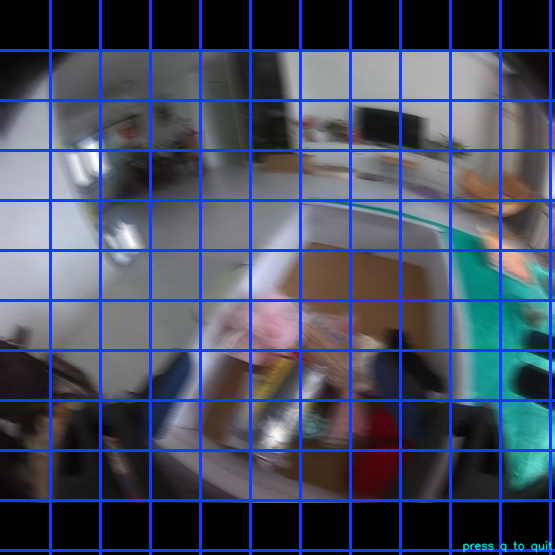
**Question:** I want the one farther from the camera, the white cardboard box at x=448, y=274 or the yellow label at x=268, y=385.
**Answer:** the white cardboard box

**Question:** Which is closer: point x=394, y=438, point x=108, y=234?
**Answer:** point x=394, y=438

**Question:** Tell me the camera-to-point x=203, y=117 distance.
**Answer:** 9ft

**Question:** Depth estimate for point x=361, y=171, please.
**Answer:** 8ft

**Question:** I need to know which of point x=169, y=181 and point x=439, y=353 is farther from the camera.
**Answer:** point x=169, y=181

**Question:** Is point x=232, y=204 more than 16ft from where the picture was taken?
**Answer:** no

